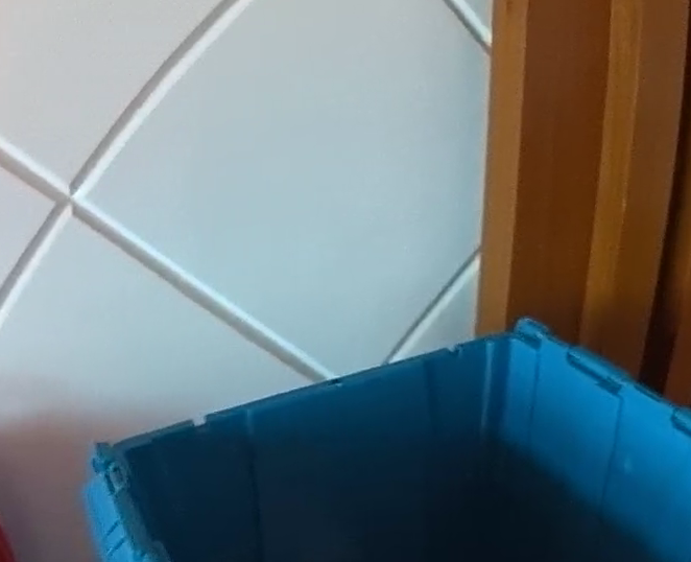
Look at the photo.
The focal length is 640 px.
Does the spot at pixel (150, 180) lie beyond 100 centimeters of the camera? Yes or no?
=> no
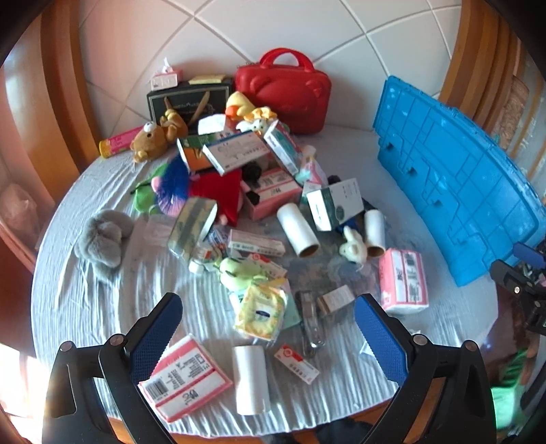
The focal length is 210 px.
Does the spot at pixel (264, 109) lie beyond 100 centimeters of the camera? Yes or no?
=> no
